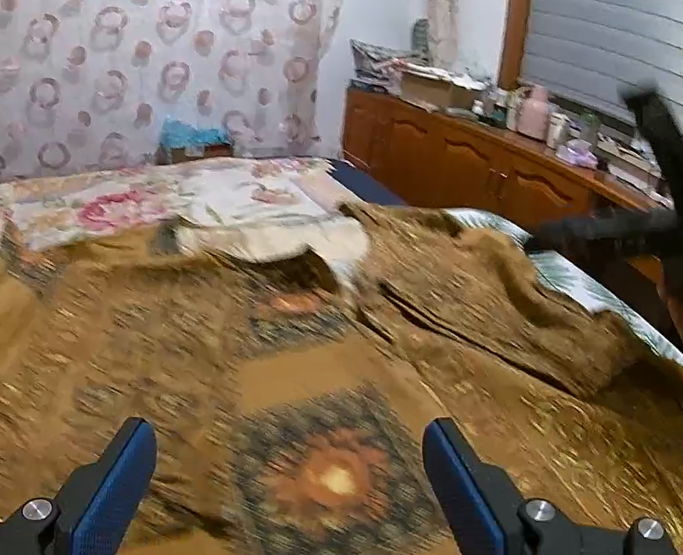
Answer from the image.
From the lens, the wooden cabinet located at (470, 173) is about 1634mm away.
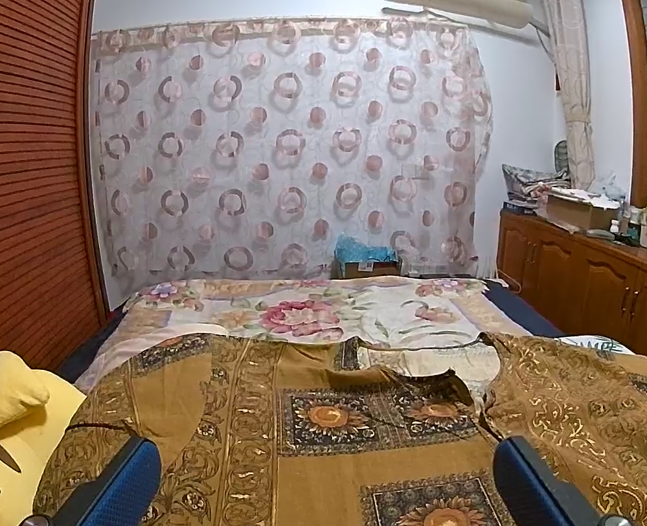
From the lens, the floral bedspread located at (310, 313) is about 1260mm away.
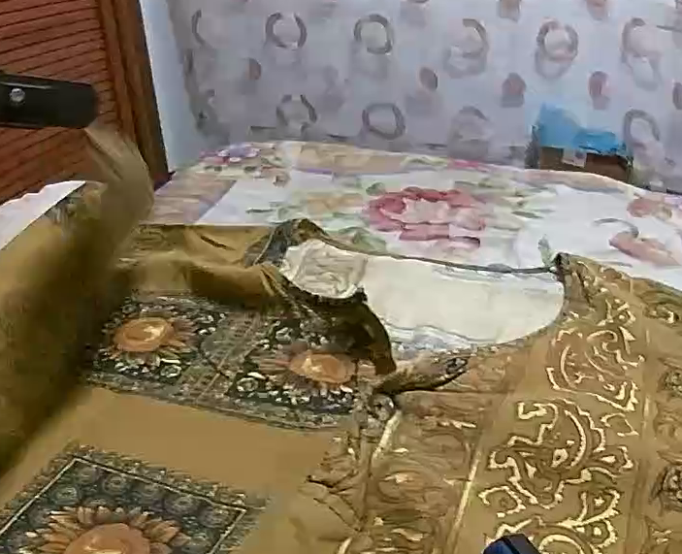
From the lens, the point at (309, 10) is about 1994mm away.
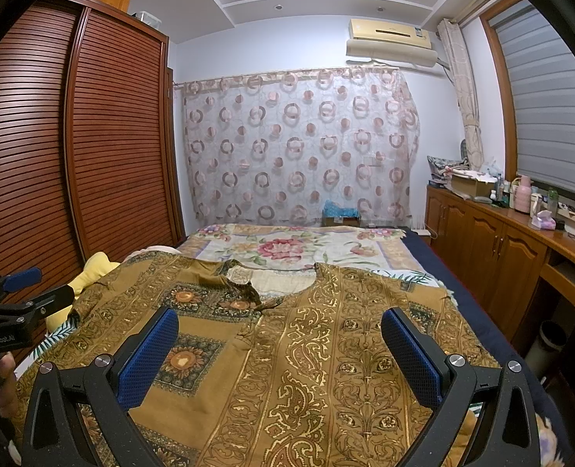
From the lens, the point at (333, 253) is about 1192mm away.
